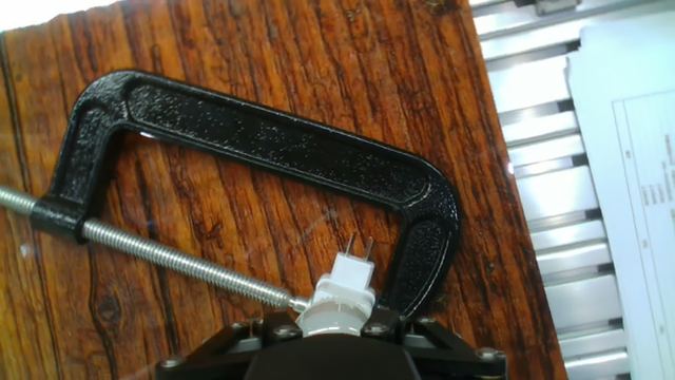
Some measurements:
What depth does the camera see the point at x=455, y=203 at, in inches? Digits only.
13.1
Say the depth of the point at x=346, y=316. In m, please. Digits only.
0.229
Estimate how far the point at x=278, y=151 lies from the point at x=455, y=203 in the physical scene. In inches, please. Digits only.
5.1
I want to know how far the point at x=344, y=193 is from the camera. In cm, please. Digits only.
33.9
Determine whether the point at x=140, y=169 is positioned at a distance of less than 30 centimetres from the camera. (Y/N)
N
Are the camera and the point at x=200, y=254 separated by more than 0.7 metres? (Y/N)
N
